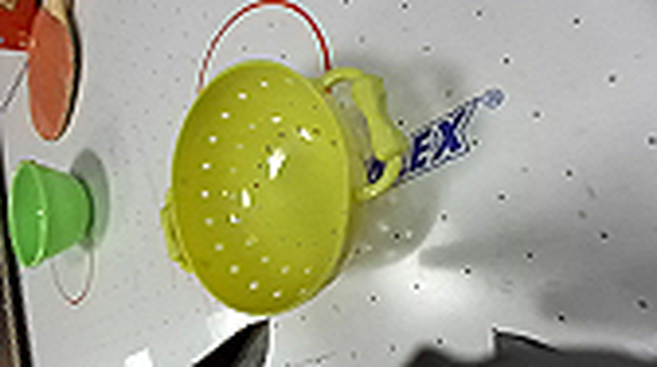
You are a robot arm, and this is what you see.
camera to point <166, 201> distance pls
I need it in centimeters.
Estimated at 21.8 centimeters.
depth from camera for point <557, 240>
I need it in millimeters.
142 millimeters.
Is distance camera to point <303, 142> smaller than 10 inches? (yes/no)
Yes
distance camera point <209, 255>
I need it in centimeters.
About 20.6 centimeters.
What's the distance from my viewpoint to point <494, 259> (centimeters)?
15.6 centimeters.
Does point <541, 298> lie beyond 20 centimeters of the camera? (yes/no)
No
